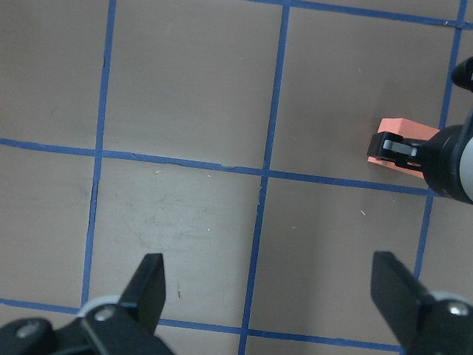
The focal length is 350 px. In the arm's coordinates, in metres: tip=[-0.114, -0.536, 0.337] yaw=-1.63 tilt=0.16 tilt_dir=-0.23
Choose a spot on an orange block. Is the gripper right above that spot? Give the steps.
Orange block: pixel (408, 129)
Where the gripper would land: (250, 190)
Error right in the image ≈ 0.196 m
Error up in the image ≈ 0.081 m
Image right, in the arm's axes = (cos(yaw), sin(yaw)) = (cos(-1.63), sin(-1.63)) = (-0.059, -0.998)
Image up, in the arm's axes = (-sin(yaw), cos(yaw)) = (0.998, -0.059)
Move = error right × image right + error up × image up = 0.196 × (-0.059, -0.998) + 0.081 × (0.998, -0.059) = (0.069, -0.200) m
New position = tip + move = (-0.114, -0.536) + (0.069, -0.200) = (-0.045, -0.736) m
Distance to move = √(0.069² + (-0.200)²) = 0.212 m
Lined up (within 0.02 m)? 0.212 ≥ 0.02, so no
